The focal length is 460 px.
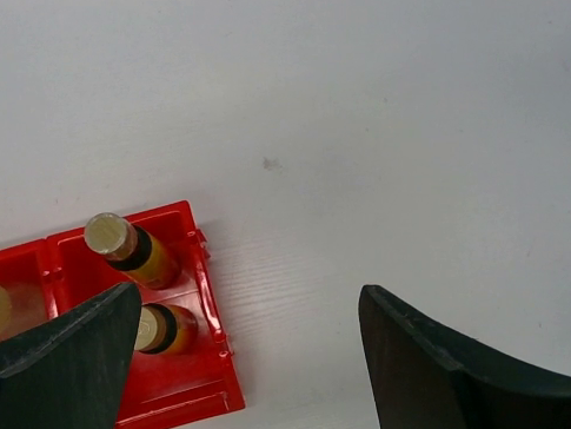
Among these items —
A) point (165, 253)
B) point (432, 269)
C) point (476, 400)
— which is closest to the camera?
point (476, 400)

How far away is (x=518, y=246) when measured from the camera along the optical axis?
1.511ft

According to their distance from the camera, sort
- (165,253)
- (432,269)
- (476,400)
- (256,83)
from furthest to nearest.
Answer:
(256,83) > (432,269) > (165,253) > (476,400)

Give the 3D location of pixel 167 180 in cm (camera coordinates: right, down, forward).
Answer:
(-11.8, -3.3, 46.0)

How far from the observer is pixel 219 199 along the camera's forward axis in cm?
45.7

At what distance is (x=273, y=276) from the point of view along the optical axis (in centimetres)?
44.1

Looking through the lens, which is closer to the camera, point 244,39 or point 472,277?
point 472,277

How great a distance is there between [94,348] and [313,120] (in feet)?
1.324

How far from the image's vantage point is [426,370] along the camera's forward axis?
88mm

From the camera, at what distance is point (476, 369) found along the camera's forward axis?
0.257ft

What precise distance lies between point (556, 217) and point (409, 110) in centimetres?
18.3

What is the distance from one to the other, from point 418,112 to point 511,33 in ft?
0.477

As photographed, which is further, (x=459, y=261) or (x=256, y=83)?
(x=256, y=83)

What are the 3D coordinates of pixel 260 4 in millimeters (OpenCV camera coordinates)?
(-28, -231, 516)

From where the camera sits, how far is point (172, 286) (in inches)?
16.99

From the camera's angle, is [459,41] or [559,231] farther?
[459,41]

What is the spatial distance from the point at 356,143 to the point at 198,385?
11.15 inches

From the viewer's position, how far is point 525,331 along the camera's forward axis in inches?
17.31

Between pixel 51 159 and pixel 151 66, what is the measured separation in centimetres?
14.2

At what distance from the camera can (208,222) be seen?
451 mm

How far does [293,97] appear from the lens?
0.490m

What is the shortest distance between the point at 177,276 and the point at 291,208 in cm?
12.9

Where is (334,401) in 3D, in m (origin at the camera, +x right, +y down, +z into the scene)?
(0.045, 0.171, 0.414)
